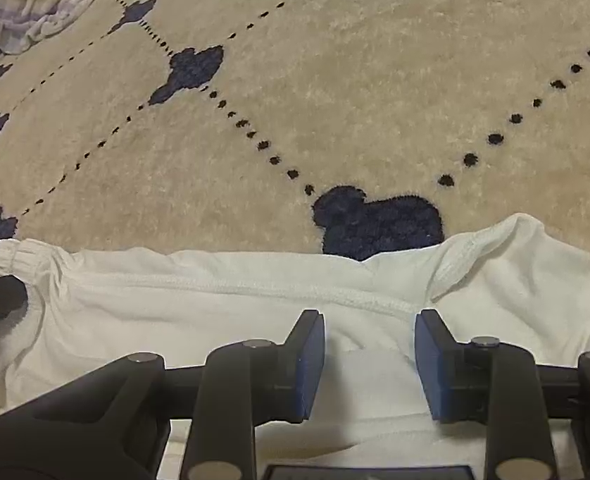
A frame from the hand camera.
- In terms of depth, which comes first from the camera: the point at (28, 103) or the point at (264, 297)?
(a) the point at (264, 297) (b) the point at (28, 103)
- a
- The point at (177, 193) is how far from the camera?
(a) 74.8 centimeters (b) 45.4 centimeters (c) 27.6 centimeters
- c
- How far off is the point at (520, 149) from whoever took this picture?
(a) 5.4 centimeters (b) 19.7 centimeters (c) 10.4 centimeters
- b
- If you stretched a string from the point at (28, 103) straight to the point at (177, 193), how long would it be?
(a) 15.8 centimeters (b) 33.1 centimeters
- b
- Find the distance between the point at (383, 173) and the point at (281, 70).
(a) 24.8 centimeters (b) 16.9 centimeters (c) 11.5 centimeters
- c
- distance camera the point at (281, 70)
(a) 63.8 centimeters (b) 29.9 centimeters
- b
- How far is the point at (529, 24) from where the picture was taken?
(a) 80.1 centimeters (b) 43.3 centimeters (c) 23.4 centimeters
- c
